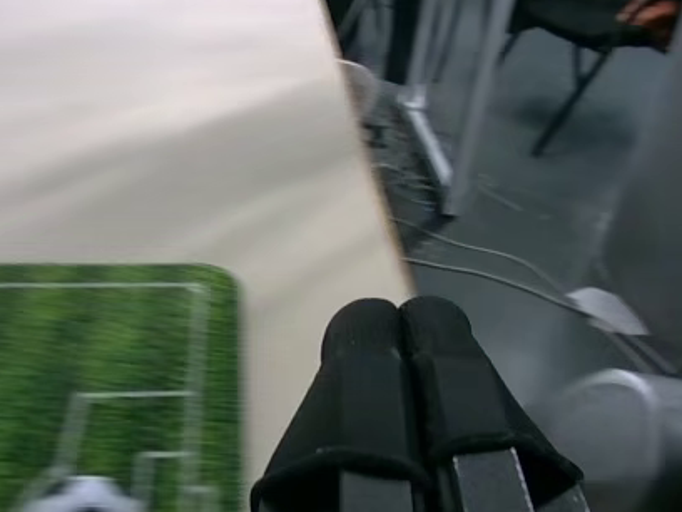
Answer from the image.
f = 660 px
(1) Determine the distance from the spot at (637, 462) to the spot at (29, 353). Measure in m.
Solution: 0.281
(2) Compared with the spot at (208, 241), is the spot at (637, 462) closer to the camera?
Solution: No.
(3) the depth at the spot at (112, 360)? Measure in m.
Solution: 0.176
